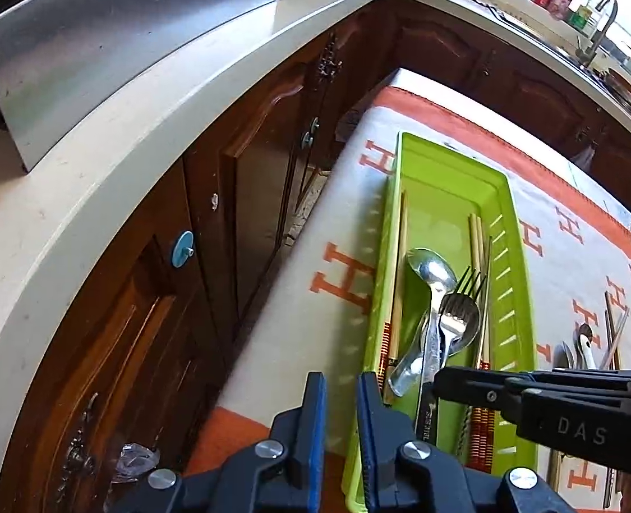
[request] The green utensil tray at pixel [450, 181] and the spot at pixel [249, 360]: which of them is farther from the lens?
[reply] green utensil tray at pixel [450, 181]
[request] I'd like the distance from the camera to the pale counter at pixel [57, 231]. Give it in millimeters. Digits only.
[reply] 122
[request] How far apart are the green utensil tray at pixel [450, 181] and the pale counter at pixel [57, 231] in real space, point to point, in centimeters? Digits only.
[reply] 32.1
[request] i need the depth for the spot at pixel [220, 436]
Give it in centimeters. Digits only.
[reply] 17.5
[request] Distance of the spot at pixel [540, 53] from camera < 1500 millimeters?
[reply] yes
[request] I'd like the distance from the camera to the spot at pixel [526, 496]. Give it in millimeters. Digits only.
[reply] 49
